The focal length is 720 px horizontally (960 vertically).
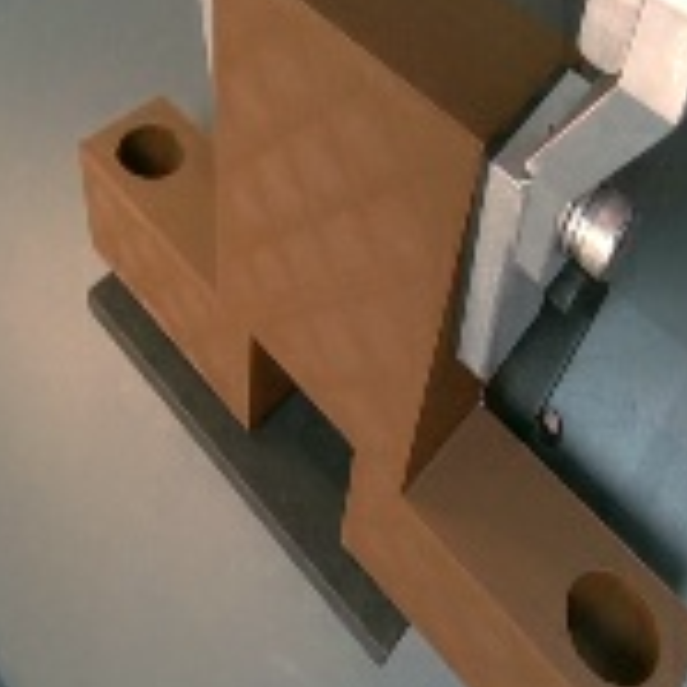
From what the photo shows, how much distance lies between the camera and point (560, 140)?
3.97 inches

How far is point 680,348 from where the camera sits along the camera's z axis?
0.592 ft

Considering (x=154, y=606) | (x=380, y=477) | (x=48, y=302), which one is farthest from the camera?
(x=48, y=302)

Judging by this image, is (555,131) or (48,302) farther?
(48,302)

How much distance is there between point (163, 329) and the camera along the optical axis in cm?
20.4

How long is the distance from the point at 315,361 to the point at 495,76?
62 mm

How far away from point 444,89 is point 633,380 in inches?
4.02

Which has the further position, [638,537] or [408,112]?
[638,537]

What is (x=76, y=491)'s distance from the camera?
270 mm

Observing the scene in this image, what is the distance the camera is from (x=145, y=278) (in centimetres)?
20.1

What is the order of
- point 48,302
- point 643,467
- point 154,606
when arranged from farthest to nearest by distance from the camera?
point 48,302
point 154,606
point 643,467

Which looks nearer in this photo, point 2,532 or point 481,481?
point 481,481

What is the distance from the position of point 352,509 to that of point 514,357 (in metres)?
0.055

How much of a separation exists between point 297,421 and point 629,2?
5.12 inches

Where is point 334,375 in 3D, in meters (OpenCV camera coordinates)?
(-0.002, 0.005, 0.154)

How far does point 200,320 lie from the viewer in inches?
7.38

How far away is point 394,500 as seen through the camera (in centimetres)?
15.6

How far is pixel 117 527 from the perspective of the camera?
261 mm

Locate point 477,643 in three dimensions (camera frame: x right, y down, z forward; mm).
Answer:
(29, 48, 154)

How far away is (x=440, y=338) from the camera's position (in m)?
0.127

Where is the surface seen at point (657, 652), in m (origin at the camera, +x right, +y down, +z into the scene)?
(0.063, 0.047, 0.145)

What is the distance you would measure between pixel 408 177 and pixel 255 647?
0.517 ft

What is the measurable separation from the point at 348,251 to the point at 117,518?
164mm
